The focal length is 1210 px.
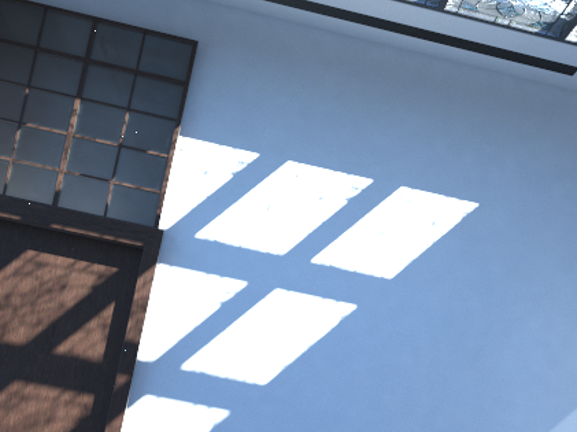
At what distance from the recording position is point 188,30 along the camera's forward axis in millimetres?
8367

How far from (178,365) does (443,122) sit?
2412mm

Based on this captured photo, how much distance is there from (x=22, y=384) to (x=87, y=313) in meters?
0.61

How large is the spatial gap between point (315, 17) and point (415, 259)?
1.71m

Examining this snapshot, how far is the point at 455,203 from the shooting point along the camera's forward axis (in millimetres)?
8234

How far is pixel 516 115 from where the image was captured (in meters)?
8.36

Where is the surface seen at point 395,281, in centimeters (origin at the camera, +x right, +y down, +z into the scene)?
(71, 44, 812)

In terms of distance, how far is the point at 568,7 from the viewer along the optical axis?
7.11 m

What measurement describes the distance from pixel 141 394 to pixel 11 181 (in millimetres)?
1581

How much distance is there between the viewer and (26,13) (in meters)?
8.29

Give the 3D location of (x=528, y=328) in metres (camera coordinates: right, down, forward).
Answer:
(1.62, 0.75, 8.09)

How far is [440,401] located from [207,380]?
1542 mm

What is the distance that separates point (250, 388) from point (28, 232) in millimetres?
1743

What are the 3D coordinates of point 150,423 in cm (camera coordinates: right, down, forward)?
(-89, 134, 789)

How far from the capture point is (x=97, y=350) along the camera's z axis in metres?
8.02

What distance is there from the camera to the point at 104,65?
8.23m

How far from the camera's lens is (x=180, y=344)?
799cm

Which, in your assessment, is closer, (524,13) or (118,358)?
(524,13)

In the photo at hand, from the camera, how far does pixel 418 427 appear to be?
26.1ft

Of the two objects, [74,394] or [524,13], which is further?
[74,394]
